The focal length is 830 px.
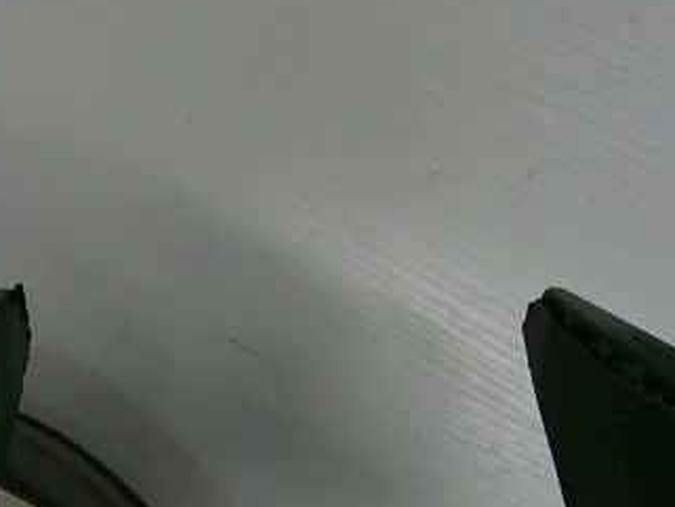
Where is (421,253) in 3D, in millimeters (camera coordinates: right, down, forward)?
(27, 0, 280)

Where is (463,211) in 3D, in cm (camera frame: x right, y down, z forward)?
(4.1, -1.4, 28.2)

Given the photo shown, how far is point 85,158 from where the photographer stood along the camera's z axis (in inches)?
11.02

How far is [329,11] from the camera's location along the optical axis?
11.29 inches

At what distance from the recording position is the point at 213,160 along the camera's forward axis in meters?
0.281

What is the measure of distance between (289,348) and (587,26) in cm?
15.2

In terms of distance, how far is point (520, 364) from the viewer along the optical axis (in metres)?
0.278

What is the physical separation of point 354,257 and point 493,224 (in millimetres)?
48

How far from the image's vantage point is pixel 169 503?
0.271 meters

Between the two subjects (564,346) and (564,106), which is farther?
(564,106)

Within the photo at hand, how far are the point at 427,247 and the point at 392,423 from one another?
59 mm

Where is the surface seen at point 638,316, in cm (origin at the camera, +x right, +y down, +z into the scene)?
(9.8, 2.0, 28.0)

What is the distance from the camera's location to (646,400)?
0.105 meters

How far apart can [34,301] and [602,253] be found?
192 mm

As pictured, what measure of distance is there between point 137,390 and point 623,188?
17.7 cm

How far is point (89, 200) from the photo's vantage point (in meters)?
0.278

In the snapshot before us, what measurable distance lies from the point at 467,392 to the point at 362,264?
54 millimetres

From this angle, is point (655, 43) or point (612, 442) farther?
point (655, 43)

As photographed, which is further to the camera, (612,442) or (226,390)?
(226,390)

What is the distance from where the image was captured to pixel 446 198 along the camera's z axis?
0.925 ft

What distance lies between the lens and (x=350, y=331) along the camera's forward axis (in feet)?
0.909
